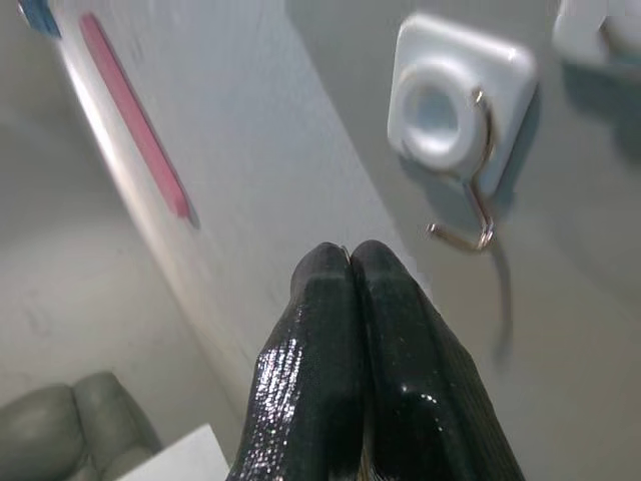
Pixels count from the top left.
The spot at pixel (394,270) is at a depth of 8 cm.
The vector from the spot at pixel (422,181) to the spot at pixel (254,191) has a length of 18 cm.
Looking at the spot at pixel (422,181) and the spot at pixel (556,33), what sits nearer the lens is the spot at pixel (556,33).
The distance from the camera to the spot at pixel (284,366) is 6 cm.
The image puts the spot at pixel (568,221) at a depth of 10 cm.
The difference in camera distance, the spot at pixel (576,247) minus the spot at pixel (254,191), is -19 cm.
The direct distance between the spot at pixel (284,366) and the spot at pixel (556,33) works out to 8 cm.
